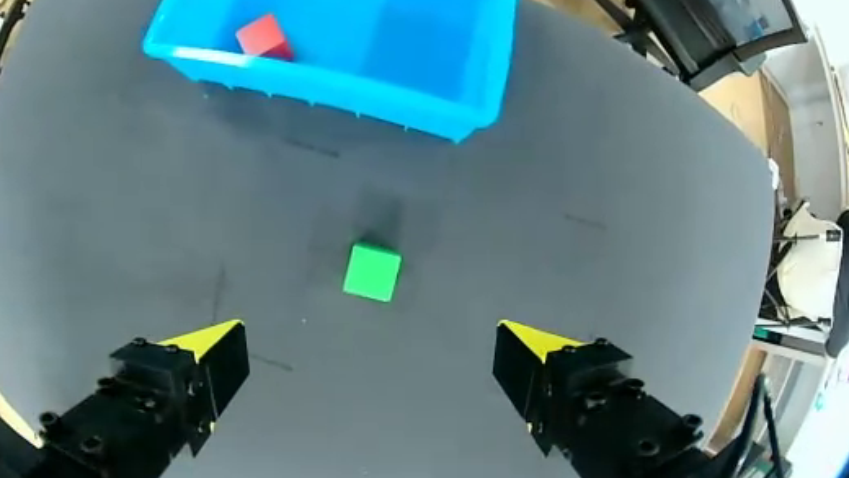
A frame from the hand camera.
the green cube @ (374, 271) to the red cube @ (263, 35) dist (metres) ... 0.175
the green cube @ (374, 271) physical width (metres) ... 0.031
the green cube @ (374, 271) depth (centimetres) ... 20.5
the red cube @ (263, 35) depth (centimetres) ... 20.6
